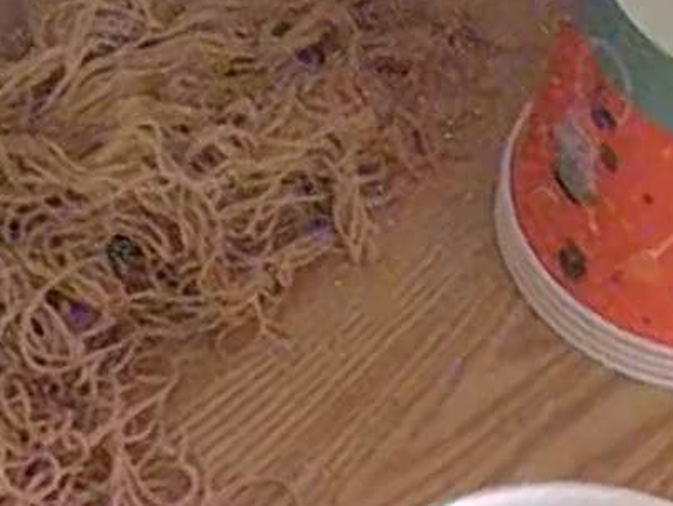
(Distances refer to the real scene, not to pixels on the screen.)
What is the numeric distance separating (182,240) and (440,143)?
0.132 meters

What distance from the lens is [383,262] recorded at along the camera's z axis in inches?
19.58

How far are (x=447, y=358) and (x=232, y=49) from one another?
0.545 ft

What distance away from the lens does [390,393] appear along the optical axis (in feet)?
1.545

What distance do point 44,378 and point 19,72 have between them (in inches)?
5.10

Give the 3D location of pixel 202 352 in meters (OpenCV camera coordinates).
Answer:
(-0.053, 0.039, 0.465)

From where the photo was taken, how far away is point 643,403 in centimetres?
46.6

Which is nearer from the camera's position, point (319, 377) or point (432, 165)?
point (319, 377)

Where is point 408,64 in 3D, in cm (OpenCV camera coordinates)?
(3.4, -8.9, 54.6)

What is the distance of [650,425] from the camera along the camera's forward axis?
0.462 metres

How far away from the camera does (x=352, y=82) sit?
20.66 inches

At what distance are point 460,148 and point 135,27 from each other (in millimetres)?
155

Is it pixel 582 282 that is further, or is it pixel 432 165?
pixel 432 165

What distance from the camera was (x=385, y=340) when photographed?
482 mm

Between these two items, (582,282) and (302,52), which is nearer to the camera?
(582,282)

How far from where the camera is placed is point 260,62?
516 millimetres

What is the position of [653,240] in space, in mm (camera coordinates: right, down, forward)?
(114, -5, 417)

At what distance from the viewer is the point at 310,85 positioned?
0.513 metres

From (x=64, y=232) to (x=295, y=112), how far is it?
113mm

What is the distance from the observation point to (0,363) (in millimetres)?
451
